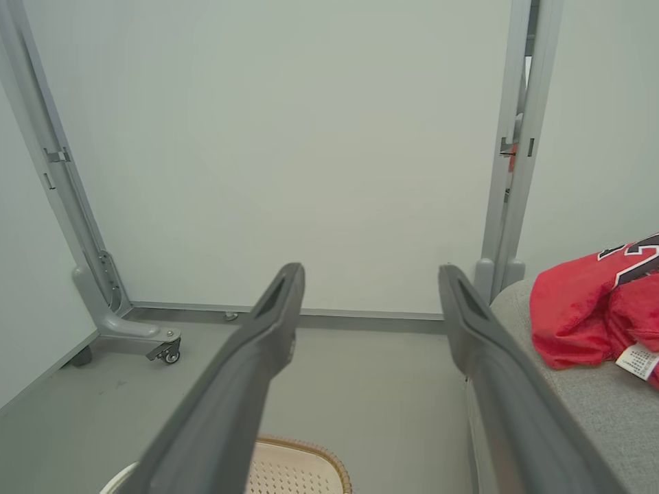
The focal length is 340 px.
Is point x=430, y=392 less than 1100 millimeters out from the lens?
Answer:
Yes
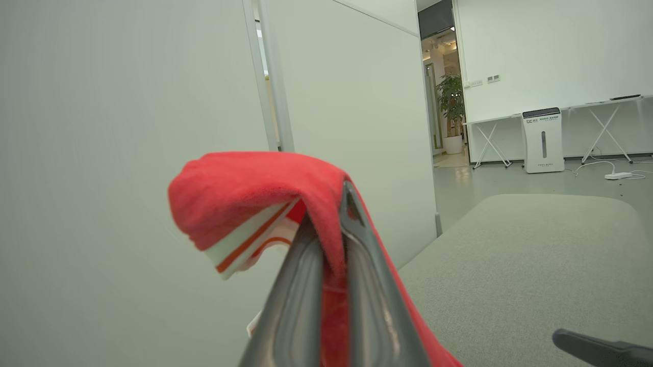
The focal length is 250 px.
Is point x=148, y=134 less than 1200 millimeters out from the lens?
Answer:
Yes
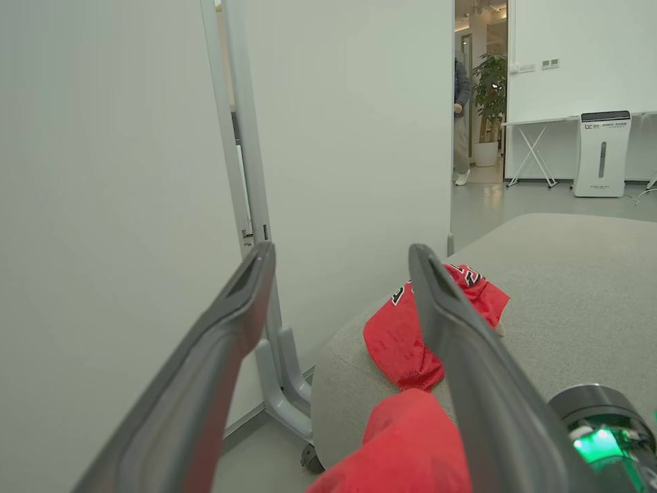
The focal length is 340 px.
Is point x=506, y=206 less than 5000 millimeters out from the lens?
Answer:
Yes
